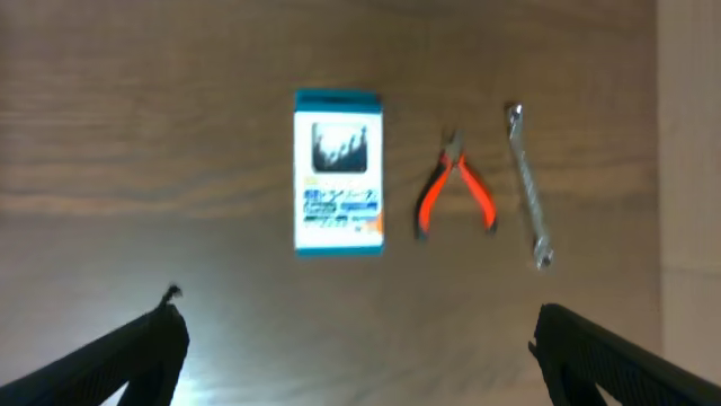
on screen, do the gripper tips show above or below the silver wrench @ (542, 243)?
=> below
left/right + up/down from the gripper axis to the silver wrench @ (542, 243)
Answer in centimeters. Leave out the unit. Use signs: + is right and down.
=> [18, 12]
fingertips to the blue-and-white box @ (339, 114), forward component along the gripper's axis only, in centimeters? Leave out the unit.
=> 25
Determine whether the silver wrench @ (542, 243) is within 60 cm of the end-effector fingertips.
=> yes
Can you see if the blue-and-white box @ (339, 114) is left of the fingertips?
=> yes
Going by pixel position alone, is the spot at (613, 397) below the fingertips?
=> yes
